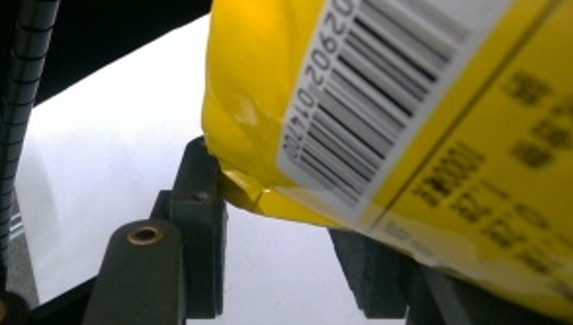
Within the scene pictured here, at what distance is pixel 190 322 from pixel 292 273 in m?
0.060

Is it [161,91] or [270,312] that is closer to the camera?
[270,312]

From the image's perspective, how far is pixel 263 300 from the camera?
226 mm

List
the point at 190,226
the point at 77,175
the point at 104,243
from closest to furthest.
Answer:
the point at 190,226 < the point at 104,243 < the point at 77,175

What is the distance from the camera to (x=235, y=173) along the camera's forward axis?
0.088m

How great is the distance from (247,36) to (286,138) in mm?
20

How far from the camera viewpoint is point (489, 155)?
0.057 metres

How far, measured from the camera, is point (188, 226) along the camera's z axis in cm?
8.0

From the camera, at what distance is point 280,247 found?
242mm

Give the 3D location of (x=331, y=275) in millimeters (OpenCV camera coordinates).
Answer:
(23, 58, 227)

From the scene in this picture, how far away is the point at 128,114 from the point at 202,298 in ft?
0.928

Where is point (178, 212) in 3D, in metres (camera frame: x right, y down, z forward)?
(-0.021, 0.010, 0.080)

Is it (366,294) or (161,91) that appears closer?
(366,294)

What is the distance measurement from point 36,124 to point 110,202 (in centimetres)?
13.2

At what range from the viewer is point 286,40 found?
6.9 cm

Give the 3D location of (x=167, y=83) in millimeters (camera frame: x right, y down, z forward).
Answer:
(-101, -67, 350)

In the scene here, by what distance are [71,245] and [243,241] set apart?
0.388 feet

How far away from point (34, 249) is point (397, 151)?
28.5cm

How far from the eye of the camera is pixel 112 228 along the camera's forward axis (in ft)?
0.890

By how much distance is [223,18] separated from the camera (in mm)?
74

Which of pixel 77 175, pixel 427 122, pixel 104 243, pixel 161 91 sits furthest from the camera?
pixel 161 91

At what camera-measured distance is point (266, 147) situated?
8.6 centimetres

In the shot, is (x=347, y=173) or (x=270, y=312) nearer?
(x=347, y=173)
